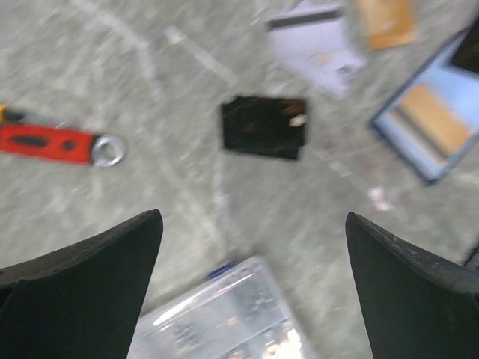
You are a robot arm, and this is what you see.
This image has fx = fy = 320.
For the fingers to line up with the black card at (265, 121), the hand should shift 0.4 cm right.
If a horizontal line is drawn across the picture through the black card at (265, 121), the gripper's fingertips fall below it.
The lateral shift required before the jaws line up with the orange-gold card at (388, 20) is 14.7 cm right.
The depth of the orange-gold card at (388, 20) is 37.4 cm.
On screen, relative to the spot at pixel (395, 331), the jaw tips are higher.
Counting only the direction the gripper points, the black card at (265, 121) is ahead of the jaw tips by 20.0 cm.
